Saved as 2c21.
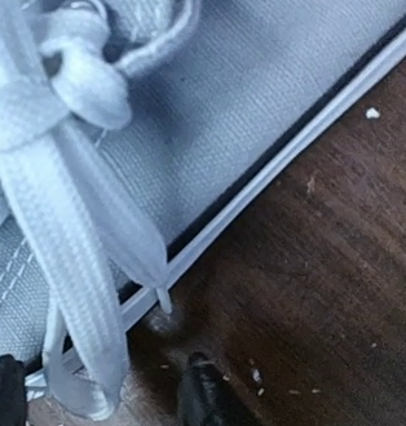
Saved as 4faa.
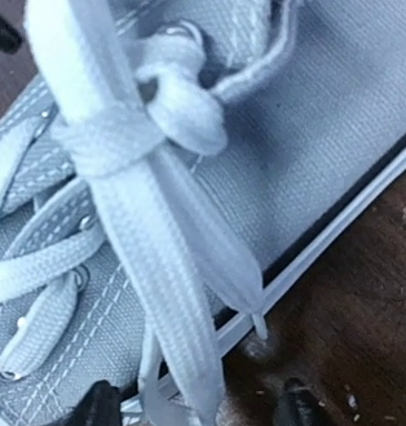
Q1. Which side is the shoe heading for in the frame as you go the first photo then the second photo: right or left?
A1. right

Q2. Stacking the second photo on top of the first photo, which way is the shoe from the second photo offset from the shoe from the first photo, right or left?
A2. right

